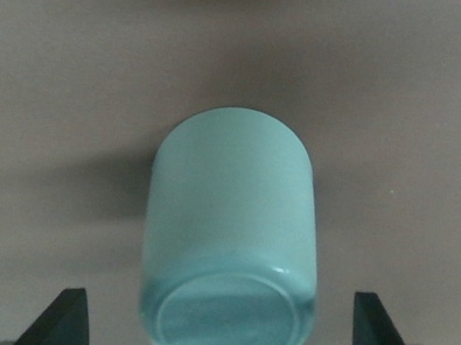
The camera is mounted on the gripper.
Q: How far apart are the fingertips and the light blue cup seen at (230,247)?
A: Distance is 4.4 cm.
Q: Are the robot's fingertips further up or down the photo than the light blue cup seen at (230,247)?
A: In the photo, the robot's fingertips appear further down.
